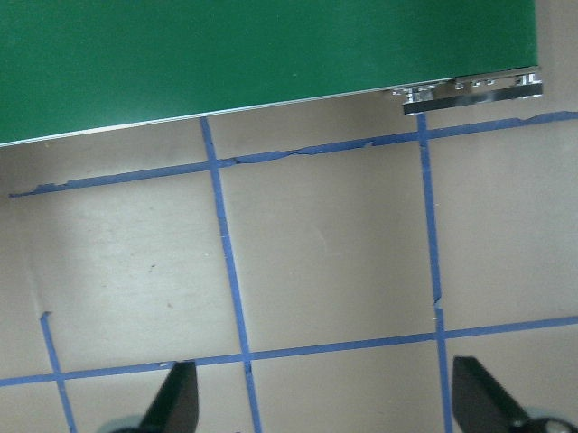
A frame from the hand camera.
The camera is separated from the spot at [435, 89] by 42.0 centimeters.
The direct distance between the spot at [166, 250] and the spot at [435, 89] works out to 35.1 centimeters.
In this image, the depth of the spot at [222, 179] is roughly 48.5 centimeters.
The depth of the spot at [166, 250] is 50.3 centimeters.
